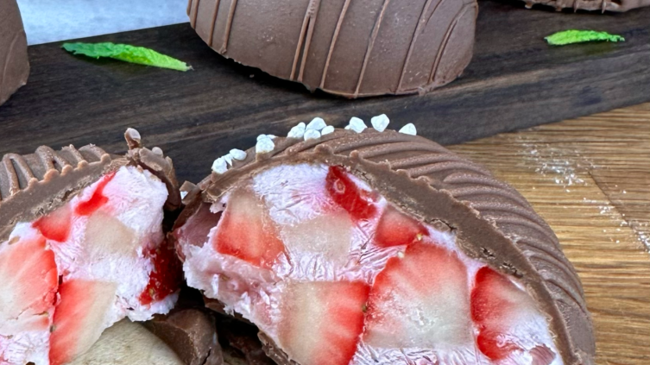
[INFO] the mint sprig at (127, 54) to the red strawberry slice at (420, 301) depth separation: 13 centimeters
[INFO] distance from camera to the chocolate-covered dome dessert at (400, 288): 26 centimeters
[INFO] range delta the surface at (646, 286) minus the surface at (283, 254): 6 centimeters
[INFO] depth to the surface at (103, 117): 36 centimeters
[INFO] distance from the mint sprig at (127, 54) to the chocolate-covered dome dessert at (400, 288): 14 centimeters
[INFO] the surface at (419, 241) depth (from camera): 26 centimeters
